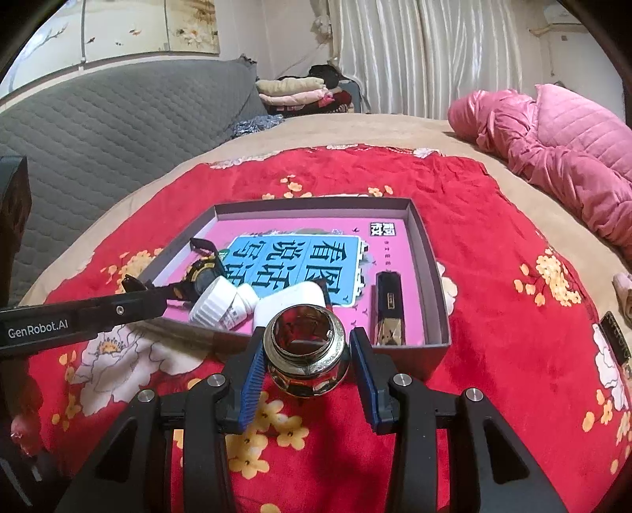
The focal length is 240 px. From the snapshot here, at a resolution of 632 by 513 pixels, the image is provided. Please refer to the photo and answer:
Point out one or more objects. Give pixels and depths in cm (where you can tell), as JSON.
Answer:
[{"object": "red blanket", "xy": [494, 245], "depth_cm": 25.6}, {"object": "tray", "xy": [409, 263], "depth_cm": 24.2}, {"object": "shiny metal fitting", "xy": [307, 347]}, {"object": "white bottle", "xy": [221, 302], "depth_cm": 18.0}, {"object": "lighter", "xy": [389, 312], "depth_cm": 16.8}]

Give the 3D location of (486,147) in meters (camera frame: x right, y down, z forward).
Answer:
(0.603, -0.425, 0.600)

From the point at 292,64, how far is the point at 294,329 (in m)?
2.81

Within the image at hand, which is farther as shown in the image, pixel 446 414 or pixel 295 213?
pixel 295 213

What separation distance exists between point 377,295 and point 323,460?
13.3cm

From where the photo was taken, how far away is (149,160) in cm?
71.7

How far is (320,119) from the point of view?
126.4cm

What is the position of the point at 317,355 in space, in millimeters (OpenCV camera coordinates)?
(2, 35, 96)

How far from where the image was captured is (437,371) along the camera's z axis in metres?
0.15

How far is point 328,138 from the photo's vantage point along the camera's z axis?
2.595ft

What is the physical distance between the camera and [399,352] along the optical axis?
0.449 ft

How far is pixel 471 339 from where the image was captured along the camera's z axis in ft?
0.53

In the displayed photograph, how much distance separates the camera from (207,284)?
0.727ft

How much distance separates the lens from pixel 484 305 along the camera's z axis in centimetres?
18.5

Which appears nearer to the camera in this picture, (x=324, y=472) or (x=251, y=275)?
(x=324, y=472)

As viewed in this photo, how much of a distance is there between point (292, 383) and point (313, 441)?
66 mm

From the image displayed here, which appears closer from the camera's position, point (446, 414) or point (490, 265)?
point (446, 414)

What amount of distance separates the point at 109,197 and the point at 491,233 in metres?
1.00
